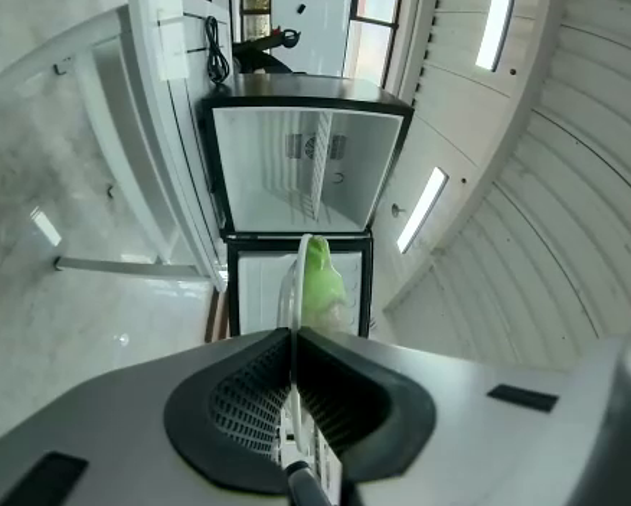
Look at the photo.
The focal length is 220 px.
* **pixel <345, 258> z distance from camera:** 70cm.
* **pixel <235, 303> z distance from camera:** 63cm.
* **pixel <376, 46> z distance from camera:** 231cm.
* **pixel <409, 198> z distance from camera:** 323cm.
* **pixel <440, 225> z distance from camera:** 251cm.
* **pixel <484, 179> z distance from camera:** 170cm.
